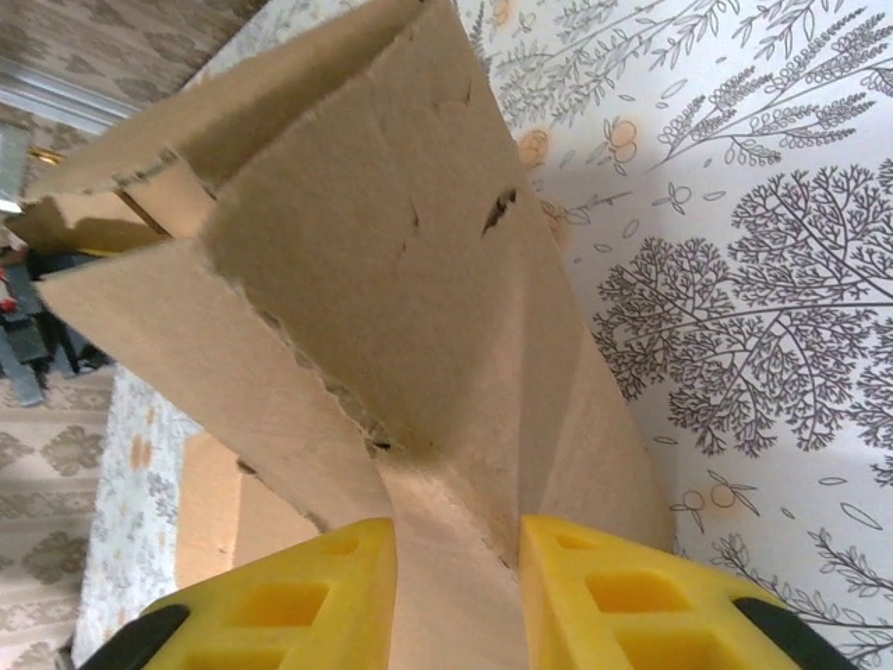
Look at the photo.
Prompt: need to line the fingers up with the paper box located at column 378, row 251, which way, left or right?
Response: left

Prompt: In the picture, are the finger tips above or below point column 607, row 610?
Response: above

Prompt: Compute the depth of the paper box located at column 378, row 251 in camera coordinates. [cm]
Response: ~8 centimetres

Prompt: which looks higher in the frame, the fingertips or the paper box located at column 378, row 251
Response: the paper box located at column 378, row 251

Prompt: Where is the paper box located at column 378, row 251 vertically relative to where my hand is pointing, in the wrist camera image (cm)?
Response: up 5 centimetres

